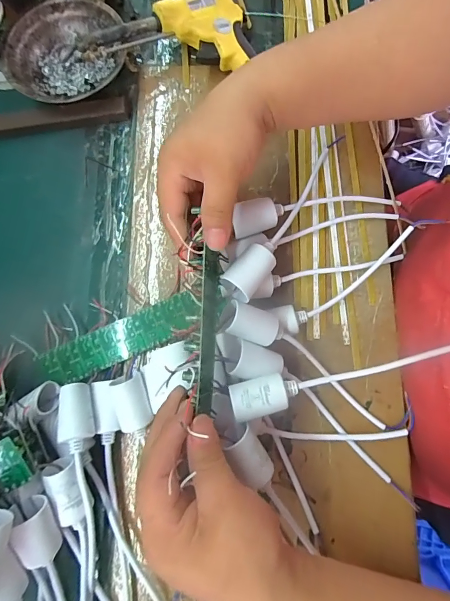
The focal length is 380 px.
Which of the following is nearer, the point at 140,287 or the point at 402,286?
the point at 402,286

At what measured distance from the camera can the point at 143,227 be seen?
39.1 cm

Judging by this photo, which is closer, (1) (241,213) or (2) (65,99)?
(1) (241,213)

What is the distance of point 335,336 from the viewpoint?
0.358 metres

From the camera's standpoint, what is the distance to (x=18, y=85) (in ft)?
1.259

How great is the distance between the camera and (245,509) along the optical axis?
0.248m

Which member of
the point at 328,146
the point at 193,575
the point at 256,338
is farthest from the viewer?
the point at 328,146

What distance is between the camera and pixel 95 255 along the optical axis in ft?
1.307

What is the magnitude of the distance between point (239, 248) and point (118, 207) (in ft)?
0.490

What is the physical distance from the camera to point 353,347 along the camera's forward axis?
35.4 cm

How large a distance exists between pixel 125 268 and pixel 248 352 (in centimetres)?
15.8

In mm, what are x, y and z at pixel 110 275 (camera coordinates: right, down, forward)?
(-113, -28, 396)

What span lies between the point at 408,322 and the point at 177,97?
13.19 inches

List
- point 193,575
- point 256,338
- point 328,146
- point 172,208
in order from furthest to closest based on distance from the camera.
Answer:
point 328,146 > point 256,338 > point 172,208 > point 193,575

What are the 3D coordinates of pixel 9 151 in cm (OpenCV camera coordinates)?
(-23.4, -16.7, 43.0)

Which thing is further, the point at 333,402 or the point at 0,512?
the point at 333,402

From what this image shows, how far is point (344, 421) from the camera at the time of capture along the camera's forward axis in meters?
0.347

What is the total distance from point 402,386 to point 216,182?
0.250 meters

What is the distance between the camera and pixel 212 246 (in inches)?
10.98

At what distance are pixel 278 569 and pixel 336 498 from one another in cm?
12.8

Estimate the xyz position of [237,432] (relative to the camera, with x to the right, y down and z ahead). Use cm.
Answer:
(1.2, 10.2, 31.4)

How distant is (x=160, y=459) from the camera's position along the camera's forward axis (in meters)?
0.252

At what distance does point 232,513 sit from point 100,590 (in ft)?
0.629
